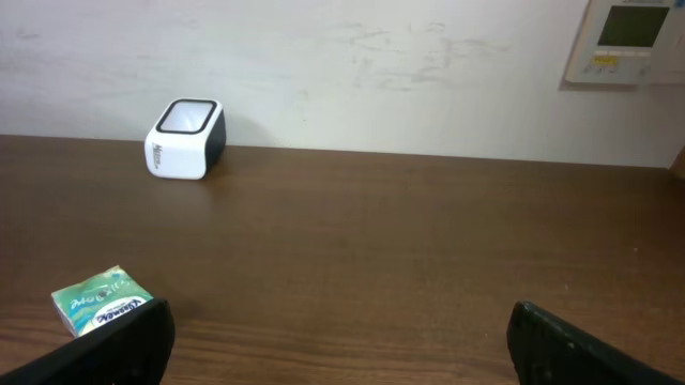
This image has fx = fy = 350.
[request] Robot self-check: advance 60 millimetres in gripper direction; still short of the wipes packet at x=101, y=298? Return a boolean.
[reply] True
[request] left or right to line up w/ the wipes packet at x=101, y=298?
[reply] Left
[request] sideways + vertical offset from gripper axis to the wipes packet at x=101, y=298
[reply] Left: 188 millimetres, down: 118 millimetres
